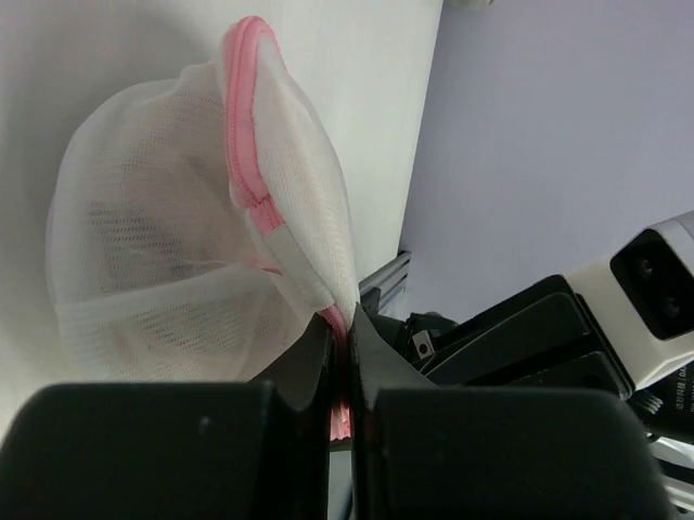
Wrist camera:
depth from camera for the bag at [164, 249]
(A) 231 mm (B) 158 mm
(B) 158 mm
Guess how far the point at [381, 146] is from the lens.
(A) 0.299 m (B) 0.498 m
(B) 0.498 m
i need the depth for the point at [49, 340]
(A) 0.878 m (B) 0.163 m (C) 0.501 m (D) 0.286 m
(B) 0.163 m
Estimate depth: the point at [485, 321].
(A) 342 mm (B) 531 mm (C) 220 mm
(C) 220 mm
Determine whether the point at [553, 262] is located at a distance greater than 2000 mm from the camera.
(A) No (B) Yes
(A) No
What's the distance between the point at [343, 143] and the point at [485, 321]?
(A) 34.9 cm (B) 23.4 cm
(B) 23.4 cm
